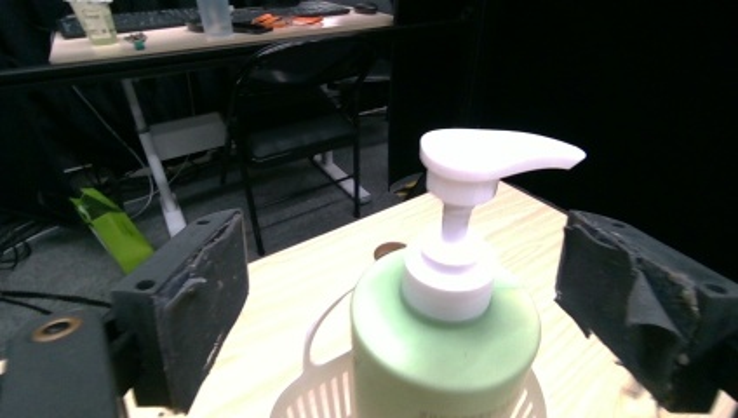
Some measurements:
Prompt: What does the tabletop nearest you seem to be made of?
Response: It seems to be made of light-coloured wood or a wood-look laminate.

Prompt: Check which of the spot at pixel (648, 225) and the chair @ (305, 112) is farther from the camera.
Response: The chair @ (305, 112)

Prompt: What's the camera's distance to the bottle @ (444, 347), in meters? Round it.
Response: Approx. 0.14 metres

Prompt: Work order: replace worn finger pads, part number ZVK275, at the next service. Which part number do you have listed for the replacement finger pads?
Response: ZVK275

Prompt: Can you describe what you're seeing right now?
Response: A green pump bottle with a white top stands in a white basket on a light wooden table between my gripper's dark fingers, with a black chair and a desk in the background.

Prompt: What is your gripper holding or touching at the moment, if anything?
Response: Nothing; the fingers are open.

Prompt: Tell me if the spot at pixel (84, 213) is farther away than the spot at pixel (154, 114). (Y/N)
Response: N

